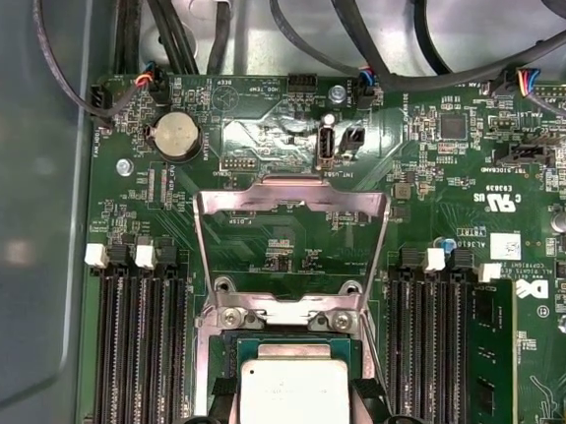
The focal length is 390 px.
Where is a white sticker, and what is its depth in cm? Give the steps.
Pixel: (504, 243)
Endpoints: (490, 246), (520, 246)
Size in pixels = 520 − 490 = 30 px
Real size ≈ 1.3 cm
Distance from the camera = focal length × real size / size in pixels = 390 × 1.3 / 30 = 16.9 cm
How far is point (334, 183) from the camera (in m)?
0.172
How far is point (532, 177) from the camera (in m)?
0.170
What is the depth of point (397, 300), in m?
0.166
